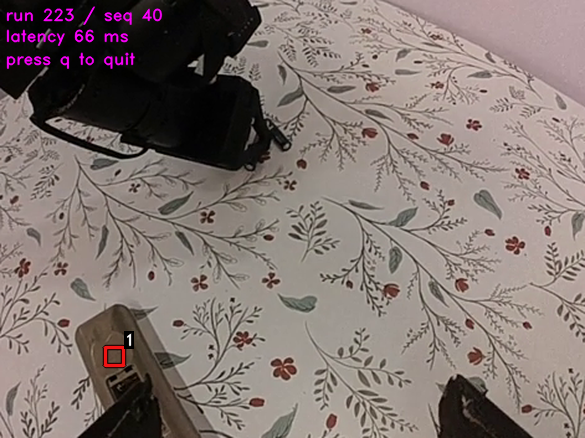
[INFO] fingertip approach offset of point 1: 11.8 cm
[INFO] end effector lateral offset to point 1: left by 12.0 cm
